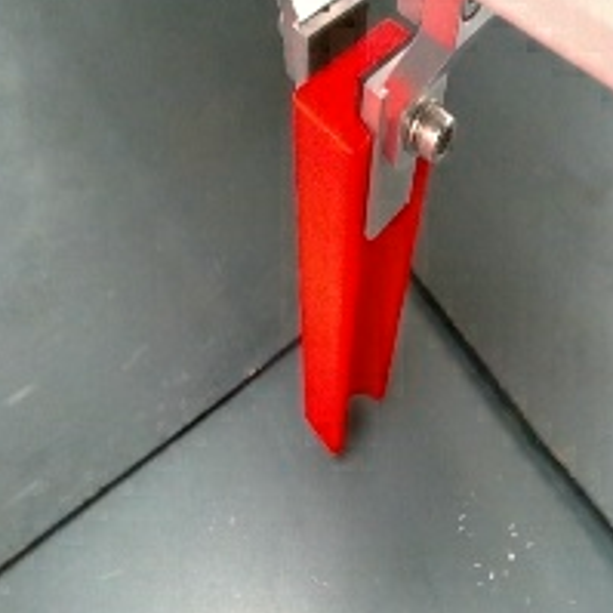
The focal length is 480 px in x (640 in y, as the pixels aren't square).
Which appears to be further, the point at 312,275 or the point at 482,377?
the point at 482,377

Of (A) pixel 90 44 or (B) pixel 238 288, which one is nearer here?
(A) pixel 90 44

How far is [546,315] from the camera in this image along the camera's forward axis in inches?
9.56

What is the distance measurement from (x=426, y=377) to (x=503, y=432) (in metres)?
0.046

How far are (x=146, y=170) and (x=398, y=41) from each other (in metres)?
0.149

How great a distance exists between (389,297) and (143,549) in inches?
5.93

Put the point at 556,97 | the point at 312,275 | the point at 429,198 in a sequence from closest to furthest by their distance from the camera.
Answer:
the point at 312,275, the point at 556,97, the point at 429,198

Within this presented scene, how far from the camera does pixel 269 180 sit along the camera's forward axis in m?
0.260

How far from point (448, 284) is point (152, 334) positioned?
0.163 m

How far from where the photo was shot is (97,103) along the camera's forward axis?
224mm

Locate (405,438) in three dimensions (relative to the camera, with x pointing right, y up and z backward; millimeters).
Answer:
(52, -52, -257)

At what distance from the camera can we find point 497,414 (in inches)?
10.22

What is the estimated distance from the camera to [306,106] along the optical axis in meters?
0.128

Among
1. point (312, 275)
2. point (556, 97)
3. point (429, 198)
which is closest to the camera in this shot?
point (312, 275)

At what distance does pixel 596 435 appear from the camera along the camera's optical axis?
22.7 cm

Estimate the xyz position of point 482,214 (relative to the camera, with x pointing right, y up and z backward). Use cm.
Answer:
(9.9, 3.9, -26.6)

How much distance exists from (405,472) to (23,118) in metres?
0.220

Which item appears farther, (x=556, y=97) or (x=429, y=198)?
(x=429, y=198)

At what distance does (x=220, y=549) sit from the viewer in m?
0.237

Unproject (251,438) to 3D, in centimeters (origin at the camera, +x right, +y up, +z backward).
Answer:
(-2.9, -5.3, -26.1)

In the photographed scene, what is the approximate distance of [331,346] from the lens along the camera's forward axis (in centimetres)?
19.1

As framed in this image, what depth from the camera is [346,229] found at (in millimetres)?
141

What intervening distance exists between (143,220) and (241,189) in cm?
5.1
